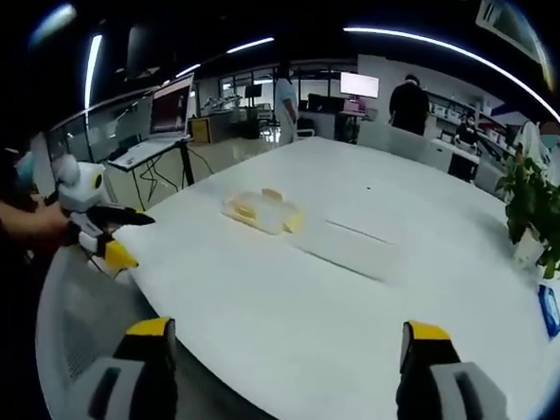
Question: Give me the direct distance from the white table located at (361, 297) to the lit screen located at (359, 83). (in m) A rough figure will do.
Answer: 3.1

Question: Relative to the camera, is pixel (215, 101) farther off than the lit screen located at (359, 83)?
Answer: Yes.

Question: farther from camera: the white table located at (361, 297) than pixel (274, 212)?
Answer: No.

